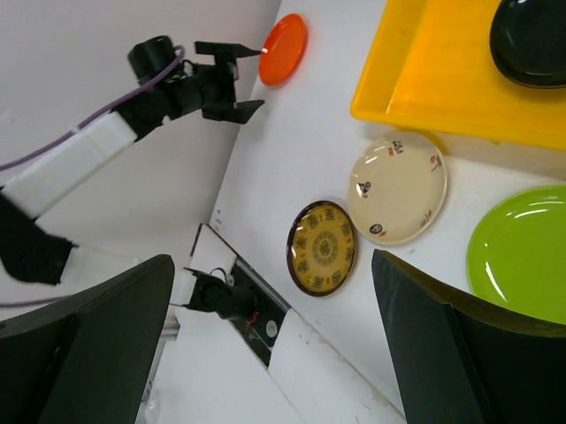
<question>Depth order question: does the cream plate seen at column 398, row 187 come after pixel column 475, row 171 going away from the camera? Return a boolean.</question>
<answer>True</answer>
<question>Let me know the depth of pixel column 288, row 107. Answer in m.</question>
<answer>0.696</answer>
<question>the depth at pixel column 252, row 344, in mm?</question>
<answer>667</answer>
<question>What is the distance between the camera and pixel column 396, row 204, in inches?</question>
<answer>18.3</answer>
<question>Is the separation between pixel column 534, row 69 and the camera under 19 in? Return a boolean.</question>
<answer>True</answer>
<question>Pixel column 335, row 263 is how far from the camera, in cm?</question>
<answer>53.2</answer>
